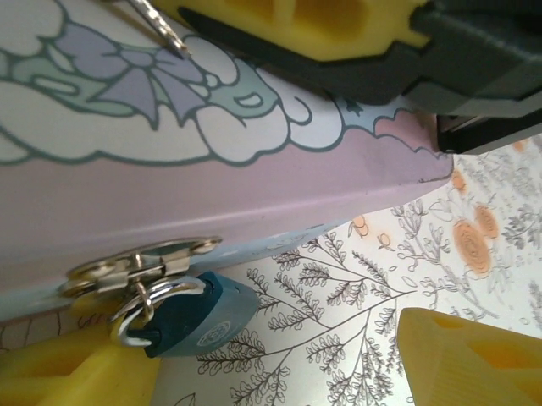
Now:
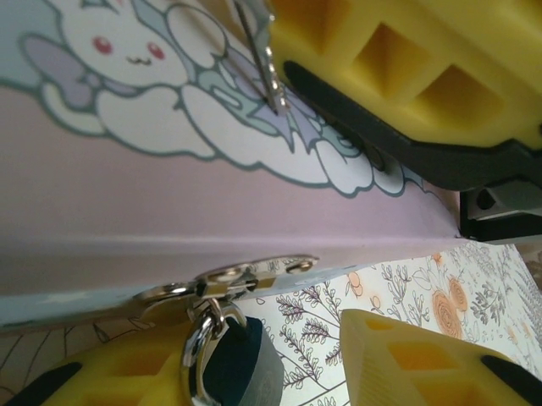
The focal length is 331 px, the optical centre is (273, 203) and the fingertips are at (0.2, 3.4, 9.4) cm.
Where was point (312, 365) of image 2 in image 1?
[312, 307]
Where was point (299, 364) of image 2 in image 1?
[297, 307]
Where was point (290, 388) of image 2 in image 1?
[288, 330]
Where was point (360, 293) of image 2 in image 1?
[365, 232]
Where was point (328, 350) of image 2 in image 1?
[329, 291]
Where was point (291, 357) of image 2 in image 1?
[288, 301]
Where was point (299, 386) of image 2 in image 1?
[298, 327]
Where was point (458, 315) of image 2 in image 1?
[486, 243]
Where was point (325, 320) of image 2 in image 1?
[325, 263]
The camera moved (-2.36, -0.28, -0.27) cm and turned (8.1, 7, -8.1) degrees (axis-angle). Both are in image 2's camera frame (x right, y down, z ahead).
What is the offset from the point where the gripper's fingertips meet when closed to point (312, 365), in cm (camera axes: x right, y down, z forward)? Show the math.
Match in image 1: (312, 307)
Lens distortion: small
Without the rotation = (312, 307) rotated by (-8.1, -7, 8.1) degrees = (253, 362)
Disparity in x = 253 − 312 = -59 px
Pixels from centre = 253 − 273 = -20 px
Depth = (focal length × move right − pixels from centre × move ahead) / disparity = (331 × (-2.36) − (-20) × (-0.27)) / (-59) = (-781.16 − 5.4) / (-59) = -786.56 / (-59) = 13.3 cm
Right of the camera = (x − centre x) × depth / focal length = (312 − 273) × 13.3 / 331 = 1.6 cm
Down from the camera = (y − centre y) × depth / focal length = (365 − 203) × 13.3 / 331 = 6.5 cm
From the fingertips = (right, down, depth) − fingertips = (1.6, 6.5, 13.3) − (0.2, 3.4, 9.4) = (1.4, 3.1, 3.9) cm
Between the fingers? no
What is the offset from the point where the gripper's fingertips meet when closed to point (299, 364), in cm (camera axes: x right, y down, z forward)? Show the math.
Match in image 1: (297, 307)
Lens distortion: small
Without the rotation = (297, 307) rotated by (-8.1, -7, 8.1) degrees = (238, 361)
Disparity in x = 238 − 299 = -61 px
Pixels from centre = 238 − 273 = -35 px
Depth = (focal length × move right − pixels from centre × move ahead) / disparity = (331 × (-2.36) − (-35) × (-0.27)) / (-61) = (-781.16 − 9.45) / (-61) = -790.61 / (-61) = 13.0 cm
Right of the camera = (x − centre x) × depth / focal length = (299 − 273) × 13.0 / 331 = 1.0 cm
Down from the camera = (y − centre y) × depth / focal length = (364 − 203) × 13.0 / 331 = 6.3 cm
From the fingertips = (right, down, depth) − fingertips = (1.0, 6.3, 13.0) − (0.2, 3.4, 9.4) = (0.8, 2.9, 3.6) cm
Between the fingers? no
